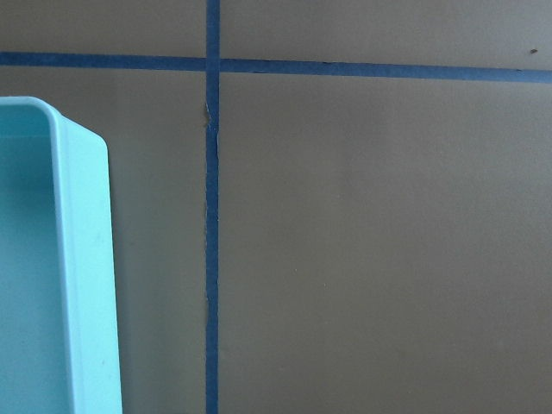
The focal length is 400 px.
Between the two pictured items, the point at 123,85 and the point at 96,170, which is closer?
the point at 96,170

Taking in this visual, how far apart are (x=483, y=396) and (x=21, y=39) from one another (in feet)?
1.553

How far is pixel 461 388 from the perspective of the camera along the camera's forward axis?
1.132 feet

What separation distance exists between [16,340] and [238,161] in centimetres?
22.2

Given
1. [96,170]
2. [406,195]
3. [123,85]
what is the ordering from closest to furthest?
[96,170] → [123,85] → [406,195]

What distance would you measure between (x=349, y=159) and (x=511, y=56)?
15.8 centimetres

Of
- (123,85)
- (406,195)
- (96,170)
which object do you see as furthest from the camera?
(406,195)

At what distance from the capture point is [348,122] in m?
0.319

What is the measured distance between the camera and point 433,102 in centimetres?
32.2

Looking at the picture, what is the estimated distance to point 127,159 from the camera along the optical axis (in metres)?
0.308

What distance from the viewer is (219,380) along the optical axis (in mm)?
328

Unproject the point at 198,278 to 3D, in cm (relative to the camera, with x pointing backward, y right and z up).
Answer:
(-32.0, -6.3, -5.8)

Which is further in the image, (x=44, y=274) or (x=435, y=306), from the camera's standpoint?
(x=435, y=306)

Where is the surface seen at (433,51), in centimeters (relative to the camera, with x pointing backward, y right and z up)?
(-31.9, 12.5, 12.4)

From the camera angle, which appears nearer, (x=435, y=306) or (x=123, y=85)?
(x=123, y=85)

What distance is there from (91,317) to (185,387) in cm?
11.3

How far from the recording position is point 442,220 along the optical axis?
0.331 metres

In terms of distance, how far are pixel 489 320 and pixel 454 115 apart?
6.98 inches

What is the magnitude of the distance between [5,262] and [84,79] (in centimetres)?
15.2

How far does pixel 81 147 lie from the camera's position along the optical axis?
245 millimetres

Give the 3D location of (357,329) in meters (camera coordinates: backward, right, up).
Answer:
(-0.334, 0.067, -0.103)

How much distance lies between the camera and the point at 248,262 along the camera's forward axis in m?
0.322

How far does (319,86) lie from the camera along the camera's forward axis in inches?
12.38
